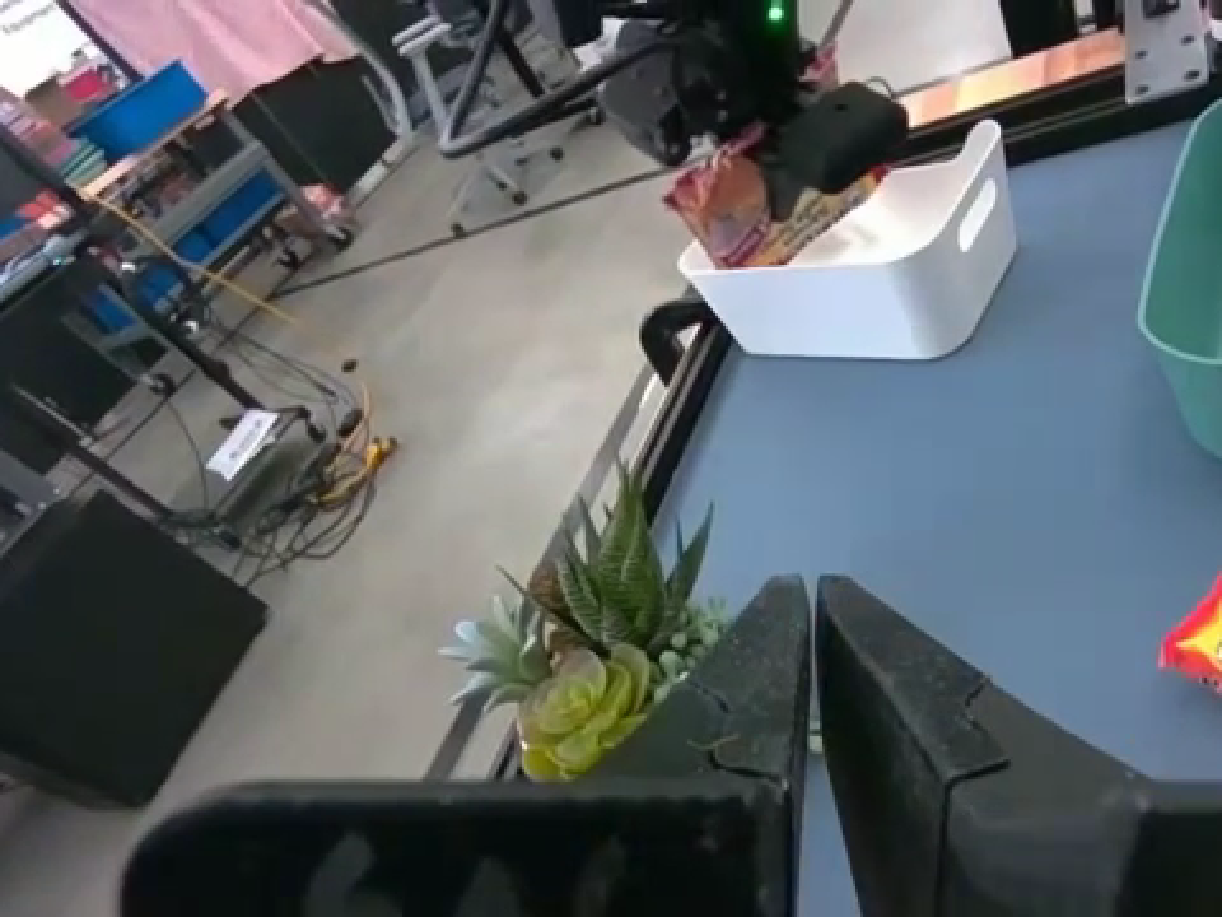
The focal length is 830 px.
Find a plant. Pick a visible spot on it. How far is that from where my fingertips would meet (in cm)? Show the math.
Where the fingertips would meet: at (811, 611), depth ≈ 11.0 cm
Plant: at (584, 709), depth ≈ 33.5 cm
Ahead = object depth - fingertip depth = 33.5 - 11.0 = 22.5 cm
Right of the fingertips ≈ -7.1 cm
Down from the fingertips ≈ 7.9 cm
Straight-line distance = sqrt(ahead^2 + right^2 + down^2) = sqrt(22.5^2 + (-7.1)^2 + 7.9^2) = 24.9 cm
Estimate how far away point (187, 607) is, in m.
2.16
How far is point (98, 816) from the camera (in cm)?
204.6
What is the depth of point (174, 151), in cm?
421.9
